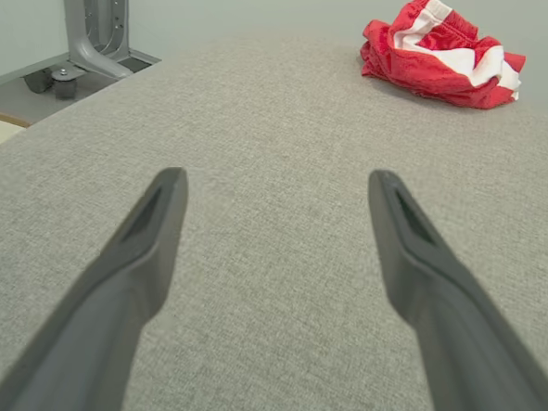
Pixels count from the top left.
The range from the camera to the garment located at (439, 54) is 387 mm.
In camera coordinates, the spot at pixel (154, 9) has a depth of 975 mm.
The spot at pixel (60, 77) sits 937 mm from the camera.
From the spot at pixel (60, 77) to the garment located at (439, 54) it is 831 mm.
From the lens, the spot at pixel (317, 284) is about 237 mm away.
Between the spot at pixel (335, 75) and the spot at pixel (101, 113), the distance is 217 mm.
